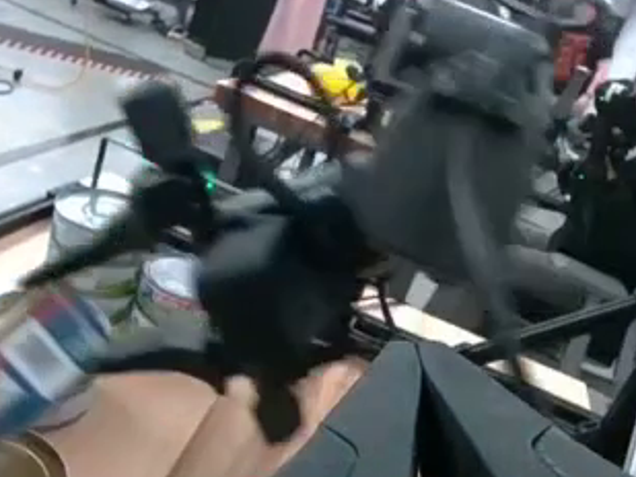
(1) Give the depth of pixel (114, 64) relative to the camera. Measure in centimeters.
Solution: ~505.2 cm.
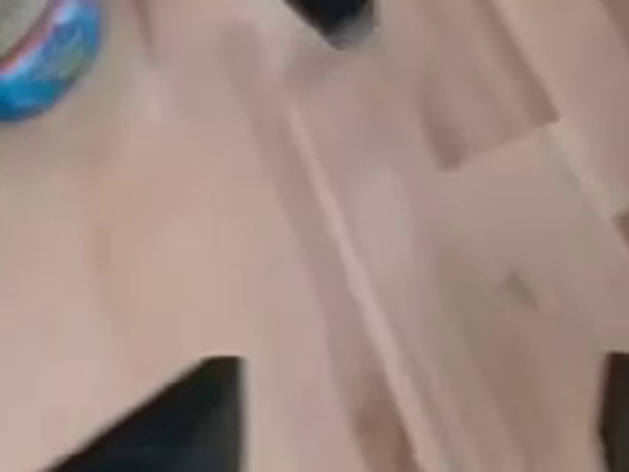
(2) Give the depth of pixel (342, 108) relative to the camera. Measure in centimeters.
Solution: ~35.2 cm.
